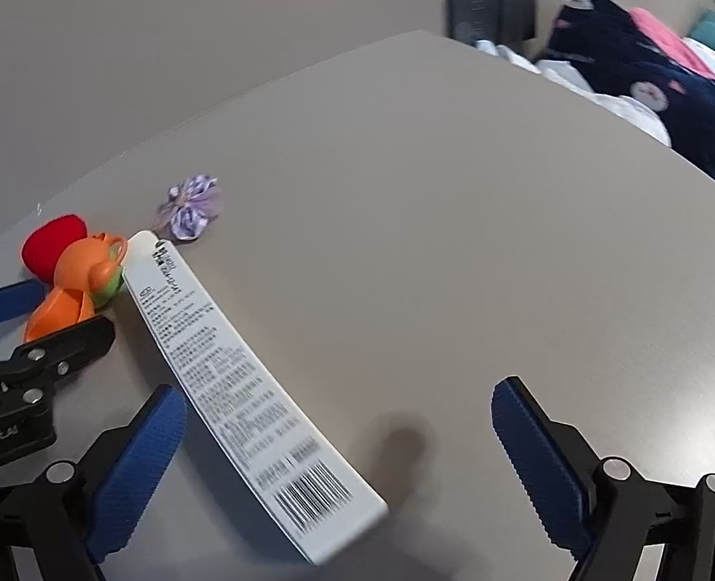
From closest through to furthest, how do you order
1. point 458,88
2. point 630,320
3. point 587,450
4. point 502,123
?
1. point 587,450
2. point 630,320
3. point 502,123
4. point 458,88

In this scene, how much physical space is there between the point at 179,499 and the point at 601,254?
8.40 inches

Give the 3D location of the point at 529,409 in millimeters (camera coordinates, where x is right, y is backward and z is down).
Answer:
(43, -93, 30)

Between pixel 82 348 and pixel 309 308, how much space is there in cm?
10.2

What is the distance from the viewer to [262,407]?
0.12 metres

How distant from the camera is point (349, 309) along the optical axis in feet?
0.56

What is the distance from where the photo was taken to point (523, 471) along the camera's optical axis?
0.09 meters

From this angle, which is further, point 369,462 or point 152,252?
point 152,252

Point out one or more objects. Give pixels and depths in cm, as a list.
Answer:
- long white box (242,393): 12.3 cm

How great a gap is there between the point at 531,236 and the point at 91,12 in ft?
0.99

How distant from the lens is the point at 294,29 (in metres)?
0.28

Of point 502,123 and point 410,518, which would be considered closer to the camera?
point 410,518

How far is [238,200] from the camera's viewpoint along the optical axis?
8.56 inches

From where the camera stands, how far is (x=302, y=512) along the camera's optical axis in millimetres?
100

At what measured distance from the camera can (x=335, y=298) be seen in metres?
0.17

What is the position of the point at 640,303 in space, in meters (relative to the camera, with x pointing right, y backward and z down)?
(0.132, -0.157, 0.007)

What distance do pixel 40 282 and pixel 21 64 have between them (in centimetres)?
15.2

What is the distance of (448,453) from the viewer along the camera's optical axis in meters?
0.13
